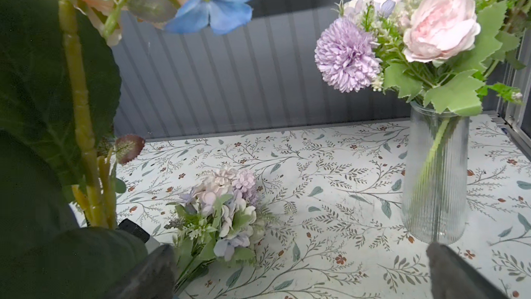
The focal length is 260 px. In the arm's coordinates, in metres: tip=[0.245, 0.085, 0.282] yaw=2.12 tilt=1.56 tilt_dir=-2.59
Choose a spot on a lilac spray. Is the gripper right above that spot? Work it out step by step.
Lilac spray: pixel (224, 214)
Where the gripper would land: below the picture
Gap right in the picture ≈ -0.142 m
Gap up in the picture ≈ 0.203 m
Picture right, in the arm's axes = (cos(yaw), sin(yaw)) = (cos(2.12), sin(2.12)) = (-0.522, 0.853)
Picture up, in the arm's axes = (-sin(yaw), cos(yaw)) = (-0.853, -0.522)
Move = gap right * picture right + gap up * picture up = -0.142 * (-0.522, 0.853) + 0.203 * (-0.853, -0.522) = (-0.099, -0.227) m
Goal = tip + move = (0.245, 0.085) + (-0.099, -0.227) = (0.146, -0.142) m
Length of the move = sqrt((-0.099)^2 + (-0.227)^2) = 0.248 m
Lined up (within 0.02 m)? 0.248 >= 0.02, so no
